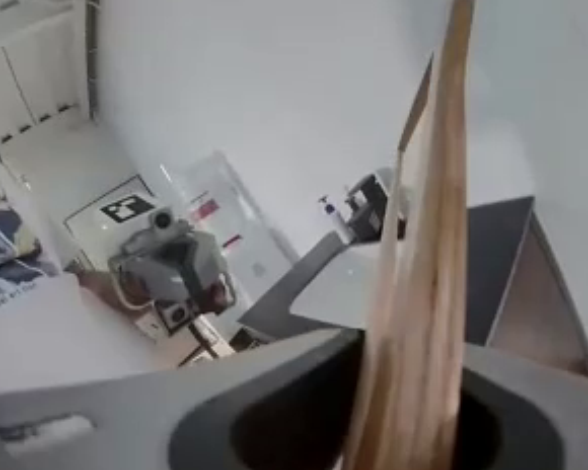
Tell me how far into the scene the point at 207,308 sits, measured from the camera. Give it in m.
The point at 207,308 sits about 0.357 m away.
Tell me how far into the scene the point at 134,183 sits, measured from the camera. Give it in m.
The point at 134,183 sits about 3.551 m away.
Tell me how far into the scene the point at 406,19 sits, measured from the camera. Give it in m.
The point at 406,19 sits about 0.502 m away.
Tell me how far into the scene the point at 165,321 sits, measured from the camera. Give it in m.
The point at 165,321 sits about 0.362 m away.
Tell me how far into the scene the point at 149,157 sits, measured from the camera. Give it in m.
The point at 149,157 sits about 2.724 m away.
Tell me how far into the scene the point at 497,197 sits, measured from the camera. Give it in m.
The point at 497,197 sits about 0.610 m away.
